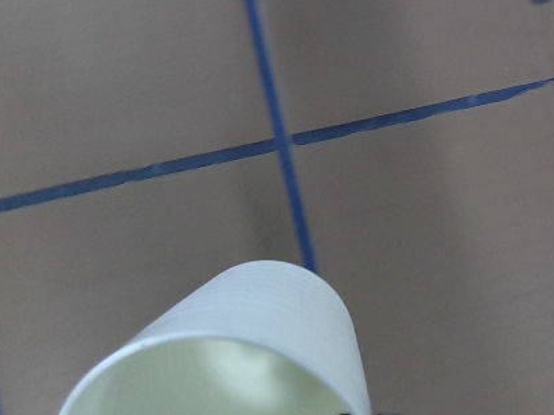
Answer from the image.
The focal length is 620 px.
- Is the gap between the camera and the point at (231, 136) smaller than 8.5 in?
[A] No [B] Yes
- A
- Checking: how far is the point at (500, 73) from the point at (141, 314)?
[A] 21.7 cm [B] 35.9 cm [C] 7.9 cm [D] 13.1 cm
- B
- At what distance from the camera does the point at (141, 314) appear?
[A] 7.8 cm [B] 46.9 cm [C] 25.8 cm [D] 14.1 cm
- B
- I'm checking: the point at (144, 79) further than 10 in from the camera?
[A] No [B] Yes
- B
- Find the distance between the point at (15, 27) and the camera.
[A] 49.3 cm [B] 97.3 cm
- A
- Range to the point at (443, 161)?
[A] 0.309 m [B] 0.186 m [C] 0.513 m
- C
